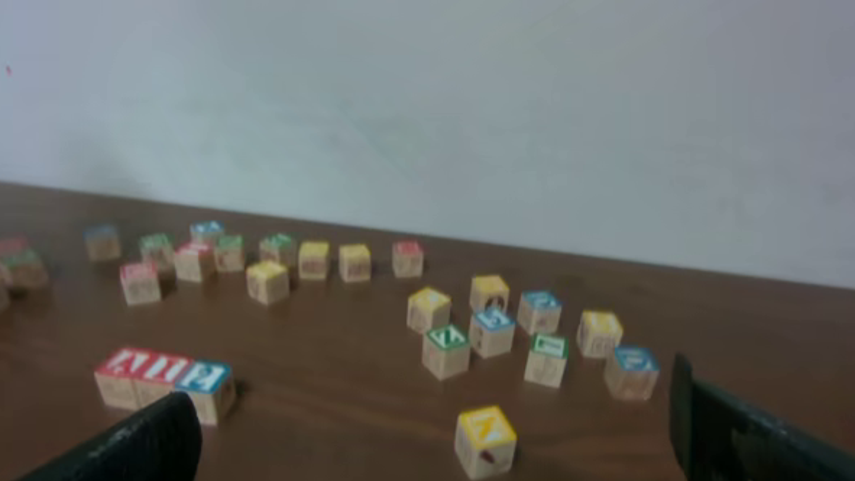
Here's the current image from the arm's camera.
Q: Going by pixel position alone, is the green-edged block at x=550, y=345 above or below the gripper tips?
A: above
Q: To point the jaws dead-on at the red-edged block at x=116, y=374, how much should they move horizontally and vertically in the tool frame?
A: left: 22.0 centimeters, then down: 14.0 centimeters
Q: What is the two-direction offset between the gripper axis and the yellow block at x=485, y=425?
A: right: 3.9 centimeters, then down: 15.7 centimeters
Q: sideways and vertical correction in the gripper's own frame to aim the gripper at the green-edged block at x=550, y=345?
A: right: 10.3 centimeters, then down: 15.7 centimeters
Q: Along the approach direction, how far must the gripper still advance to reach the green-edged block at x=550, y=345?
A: around 25.5 centimeters
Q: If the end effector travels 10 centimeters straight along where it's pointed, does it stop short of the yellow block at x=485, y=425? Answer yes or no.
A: yes
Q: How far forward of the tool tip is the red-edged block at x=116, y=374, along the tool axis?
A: around 19.2 centimeters
